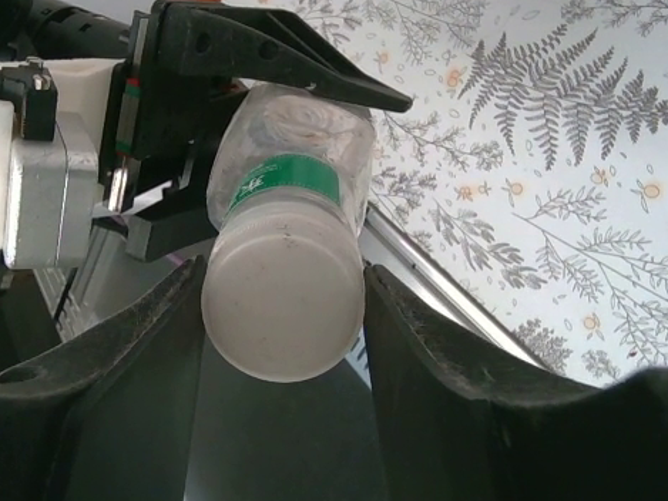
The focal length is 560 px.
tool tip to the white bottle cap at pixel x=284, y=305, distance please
Roughly 19 millimetres
